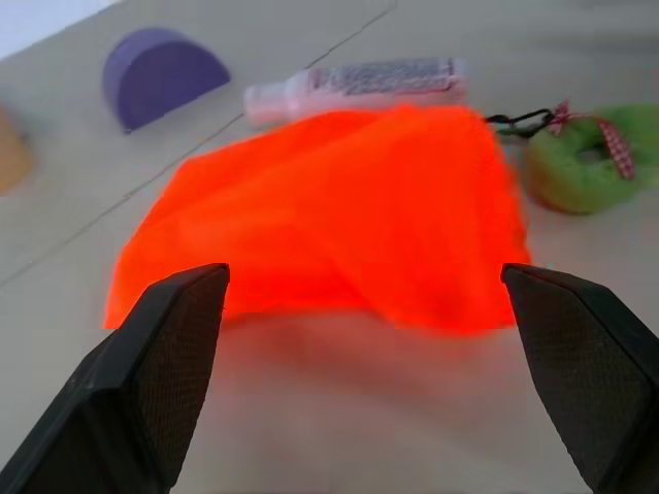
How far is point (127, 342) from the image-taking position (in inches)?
2.48

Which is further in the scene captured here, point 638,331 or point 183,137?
point 183,137

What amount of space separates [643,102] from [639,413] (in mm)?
246

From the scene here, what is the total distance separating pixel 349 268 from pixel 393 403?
5.1cm

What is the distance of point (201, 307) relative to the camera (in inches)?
3.33

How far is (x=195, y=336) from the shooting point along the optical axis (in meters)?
0.08

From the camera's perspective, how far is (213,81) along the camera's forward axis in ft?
1.11

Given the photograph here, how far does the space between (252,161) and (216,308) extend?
5.55 inches

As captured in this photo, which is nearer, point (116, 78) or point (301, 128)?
point (301, 128)

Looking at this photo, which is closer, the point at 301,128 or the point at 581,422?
the point at 581,422

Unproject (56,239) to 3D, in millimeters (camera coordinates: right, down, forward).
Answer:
(-181, -5, 265)

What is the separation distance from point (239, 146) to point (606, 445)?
0.21 m

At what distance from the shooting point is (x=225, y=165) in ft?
0.73

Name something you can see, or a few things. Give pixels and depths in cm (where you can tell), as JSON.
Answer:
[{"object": "tube", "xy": [356, 81], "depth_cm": 25.0}, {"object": "pouch", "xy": [329, 205]}]

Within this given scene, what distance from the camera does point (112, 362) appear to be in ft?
0.20

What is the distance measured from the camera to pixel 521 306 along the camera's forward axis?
96mm

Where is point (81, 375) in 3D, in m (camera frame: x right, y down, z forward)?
(-0.036, 0.019, 0.059)

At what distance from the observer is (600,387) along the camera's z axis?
6.7 centimetres
